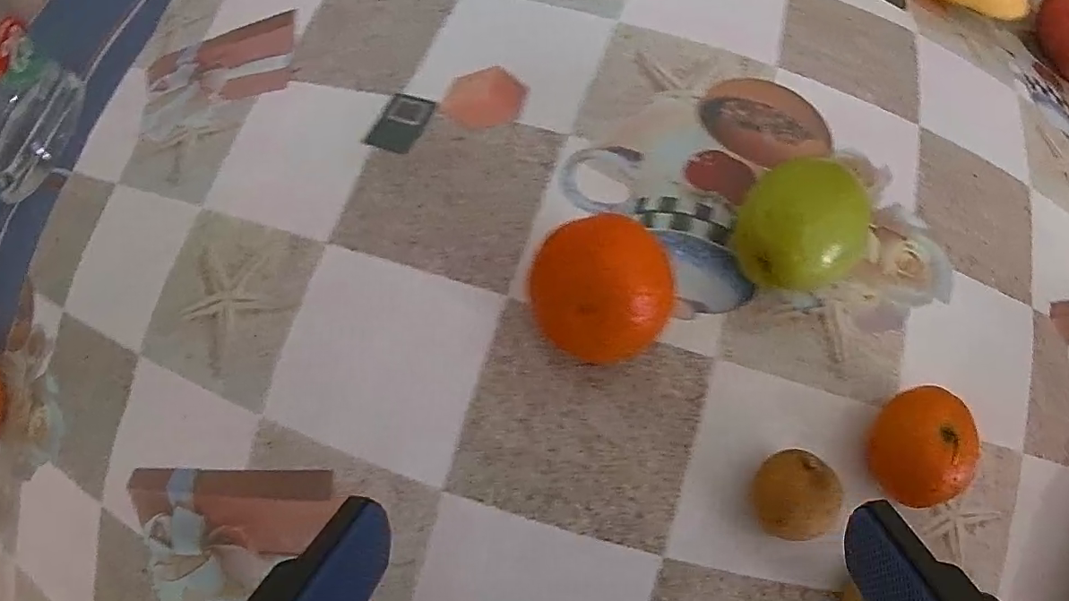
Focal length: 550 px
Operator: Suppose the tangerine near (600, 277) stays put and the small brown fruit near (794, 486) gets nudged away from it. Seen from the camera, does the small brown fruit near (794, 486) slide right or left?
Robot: right
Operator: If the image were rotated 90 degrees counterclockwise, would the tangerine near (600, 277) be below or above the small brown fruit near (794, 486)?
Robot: below
